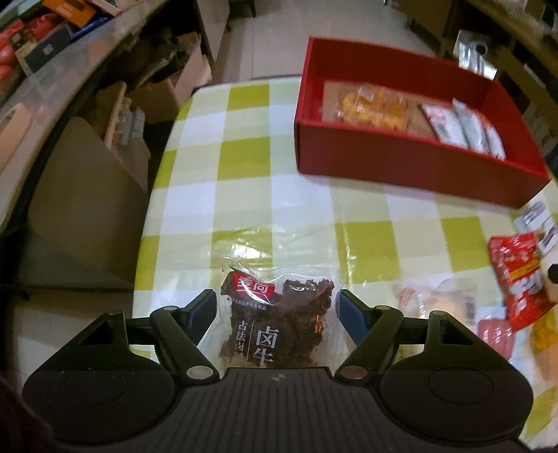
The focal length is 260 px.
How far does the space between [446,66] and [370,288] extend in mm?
309

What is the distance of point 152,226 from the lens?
9.43 inches

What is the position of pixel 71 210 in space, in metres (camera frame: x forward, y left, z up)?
(0.161, 0.166, 0.021)

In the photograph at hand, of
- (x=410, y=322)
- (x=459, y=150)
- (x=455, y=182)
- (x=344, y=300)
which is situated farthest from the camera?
(x=455, y=182)

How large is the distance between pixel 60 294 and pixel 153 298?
52.0 cm

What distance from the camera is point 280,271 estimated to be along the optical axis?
0.212 metres

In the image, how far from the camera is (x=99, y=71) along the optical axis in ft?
0.575

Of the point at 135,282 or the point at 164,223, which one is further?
the point at 164,223

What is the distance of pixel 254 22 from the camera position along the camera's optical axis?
3.170 feet

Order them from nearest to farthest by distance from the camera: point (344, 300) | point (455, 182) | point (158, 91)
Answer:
point (344, 300) → point (455, 182) → point (158, 91)

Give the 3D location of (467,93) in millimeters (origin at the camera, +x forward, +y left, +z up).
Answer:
(260, -274, 207)

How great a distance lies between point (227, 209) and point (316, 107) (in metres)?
0.166

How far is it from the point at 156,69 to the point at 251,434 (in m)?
0.639

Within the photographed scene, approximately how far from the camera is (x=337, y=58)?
10.87 inches

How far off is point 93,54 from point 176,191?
20.7 centimetres

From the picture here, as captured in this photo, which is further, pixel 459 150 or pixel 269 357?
pixel 459 150

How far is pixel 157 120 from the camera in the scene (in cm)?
46.5

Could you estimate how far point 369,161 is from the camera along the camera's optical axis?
0.694 feet

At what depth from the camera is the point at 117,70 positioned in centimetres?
37.8

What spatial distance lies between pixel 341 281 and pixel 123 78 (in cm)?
56.8

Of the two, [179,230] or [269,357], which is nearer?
[269,357]

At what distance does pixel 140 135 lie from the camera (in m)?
0.311

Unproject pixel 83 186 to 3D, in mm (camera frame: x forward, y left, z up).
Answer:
(175, 166, 42)
